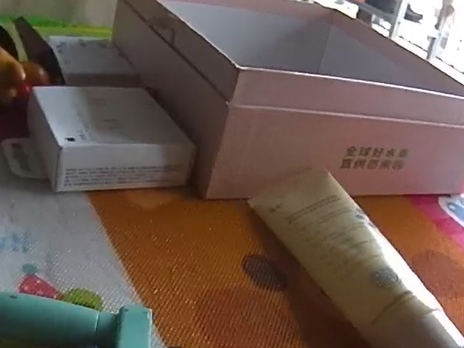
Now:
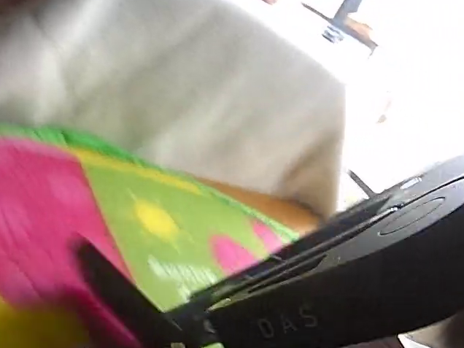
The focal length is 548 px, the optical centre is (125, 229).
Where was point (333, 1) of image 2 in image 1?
out of view
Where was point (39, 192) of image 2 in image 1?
out of view
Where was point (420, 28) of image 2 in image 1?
out of view
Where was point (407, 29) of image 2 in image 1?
out of view
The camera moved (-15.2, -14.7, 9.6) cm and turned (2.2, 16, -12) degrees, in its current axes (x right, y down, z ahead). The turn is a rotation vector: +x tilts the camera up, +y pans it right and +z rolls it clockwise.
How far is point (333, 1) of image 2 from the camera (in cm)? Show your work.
Match in image 1: out of view, so can't triangulate
Depth by eye: about 250.4 cm
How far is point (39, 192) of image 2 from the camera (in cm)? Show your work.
Match in image 1: out of view, so can't triangulate
Depth by eye: about 26.3 cm
